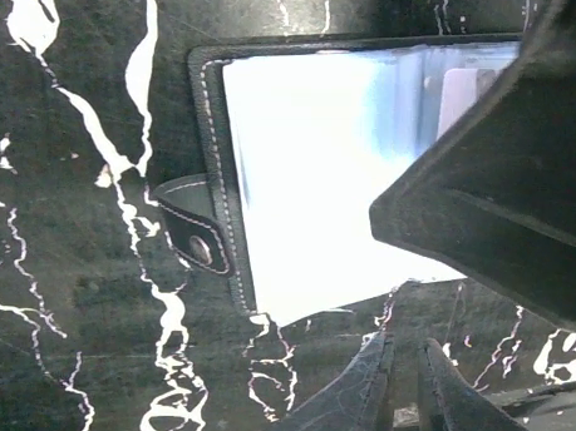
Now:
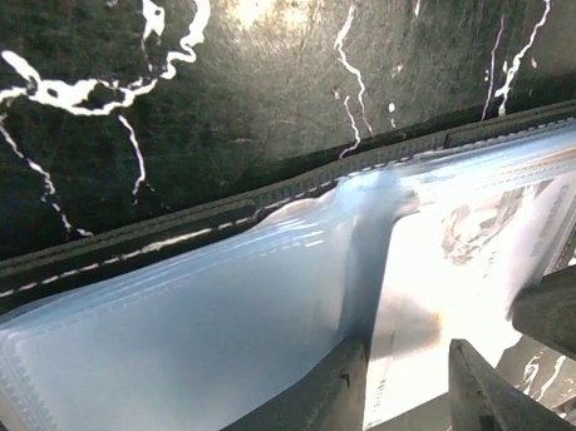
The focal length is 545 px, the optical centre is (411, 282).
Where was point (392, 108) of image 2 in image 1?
[462, 19]
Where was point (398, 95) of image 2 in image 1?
[466, 12]
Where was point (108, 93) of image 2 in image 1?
out of view
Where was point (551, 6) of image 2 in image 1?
out of view
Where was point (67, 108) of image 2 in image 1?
out of view
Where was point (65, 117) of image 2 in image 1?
out of view
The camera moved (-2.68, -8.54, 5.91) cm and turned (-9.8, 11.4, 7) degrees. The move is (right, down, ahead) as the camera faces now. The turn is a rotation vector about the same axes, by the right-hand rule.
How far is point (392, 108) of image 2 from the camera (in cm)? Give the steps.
Match in image 1: (462, 19)
Lens distortion: small
With the camera's turn undone = (462, 19) rotated by (9.8, -11.4, -7) degrees = (310, -108)
Parallax in y = -108 − 108 = -216 px
Pixels from centre = -108 − 282 = -390 px
Depth = (focal length × move down − pixels from centre × move ahead) ÷ parallax = (545 × (-8.54) − (-390) × 5.91) ÷ (-216) = (-4654.3 − (-2304.9)) ÷ (-216) = -2349.4 ÷ (-216) = 10.9 cm
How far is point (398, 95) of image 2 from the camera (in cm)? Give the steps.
Match in image 1: (466, 12)
Lens distortion: small
With the camera's turn undone = (466, 12) rotated by (9.8, -11.4, -7) degrees = (314, -117)
Parallax in y = -117 − 95 = -212 px
Pixels from centre = -117 − 282 = -399 px
Depth = (focal length × move down − pixels from centre × move ahead) ÷ parallax = (545 × (-8.54) − (-399) × 5.91) ÷ (-212) = (-4654.3 − (-2358.09)) ÷ (-212) = -2296.21 ÷ (-212) = 10.8 cm
